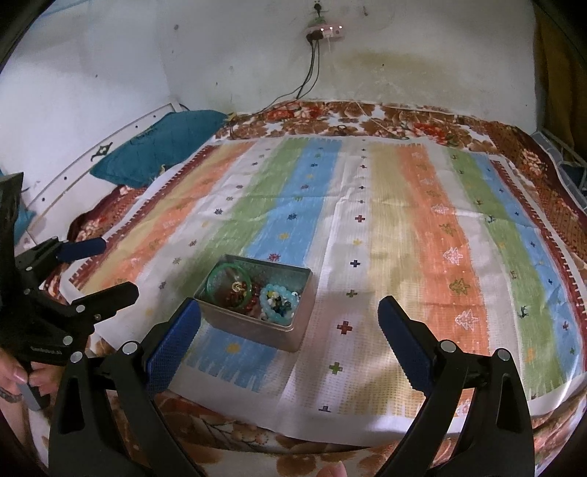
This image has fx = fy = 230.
**Find the depth of the spot at (347, 91). Report lengths in cm. Reply in plain English.**
The spot at (347, 91) lies at roughly 85.3 cm from the camera.

**Given the spot at (474, 284) and the spot at (201, 265), return the one closer to the camera. Reply in plain English.**
For the spot at (474, 284) versus the spot at (201, 265), closer to the camera is the spot at (474, 284).

**does the spot at (146, 133) sit further than 53 cm away from the lens
Write 1 for yes and 0 for no.**
1

**distance camera the spot at (335, 378)
Report lengths in cm. Reply in plain English.**
The depth of the spot at (335, 378) is 22.2 cm.

**How far does the spot at (467, 291) lie from the point of view of this shot? Report lengths in cm. Reply in plain English.**
The scene depth at the spot at (467, 291) is 27.5 cm.

**Camera distance of the spot at (174, 395)? Report lengths in cm. Reply in plain English.**
The spot at (174, 395) lies at roughly 20.9 cm from the camera.

